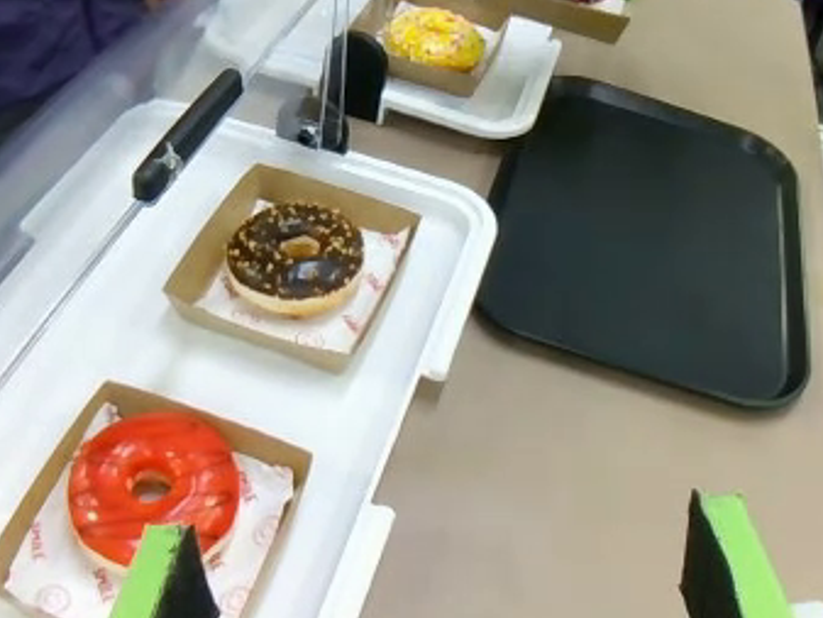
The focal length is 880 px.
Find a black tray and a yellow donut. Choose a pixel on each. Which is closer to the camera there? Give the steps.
Black tray: pixel (648, 257), depth ≈ 67.9 cm
Yellow donut: pixel (435, 37), depth ≈ 78.2 cm
Depths: 67.9 < 78.2
Closer to the camera: black tray
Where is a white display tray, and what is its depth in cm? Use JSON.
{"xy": [116, 330], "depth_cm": 54.5}
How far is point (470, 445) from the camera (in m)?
0.537
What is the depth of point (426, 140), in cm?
73.7
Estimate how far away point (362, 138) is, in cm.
72.9
